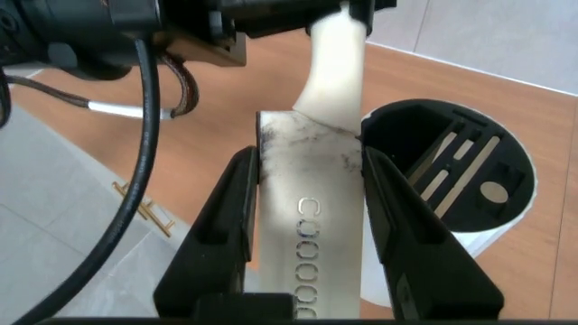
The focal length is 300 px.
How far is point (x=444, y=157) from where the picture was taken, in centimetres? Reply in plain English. Somewhere near 25.3 centimeters.
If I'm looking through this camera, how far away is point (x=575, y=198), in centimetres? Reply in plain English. About 43.8 centimeters.
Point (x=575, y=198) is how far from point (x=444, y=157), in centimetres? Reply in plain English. Looks like 35.4 centimeters.
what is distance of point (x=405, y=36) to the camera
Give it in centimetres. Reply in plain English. Maybe 65.6 centimeters.
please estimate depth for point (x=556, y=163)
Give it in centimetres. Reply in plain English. That's 47.8 centimeters.
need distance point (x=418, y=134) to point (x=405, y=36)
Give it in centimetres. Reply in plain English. 47.1 centimeters or so.
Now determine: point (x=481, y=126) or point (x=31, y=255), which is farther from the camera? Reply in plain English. Point (x=31, y=255) lies farther out.
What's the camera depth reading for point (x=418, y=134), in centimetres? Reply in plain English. Estimated at 28.4 centimeters.
